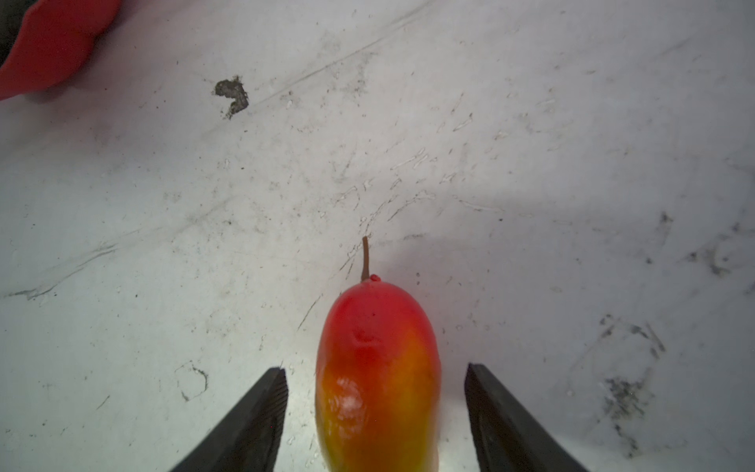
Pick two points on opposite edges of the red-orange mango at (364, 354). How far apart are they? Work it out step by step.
Real span ≈ 4.5 cm
Endpoints: (317, 353), (439, 357)
Apparent span = √((439 − 317)² + (357 − 353)²) = 122 px
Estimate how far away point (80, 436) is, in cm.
17.3
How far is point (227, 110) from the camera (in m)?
0.175
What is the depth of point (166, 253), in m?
0.174
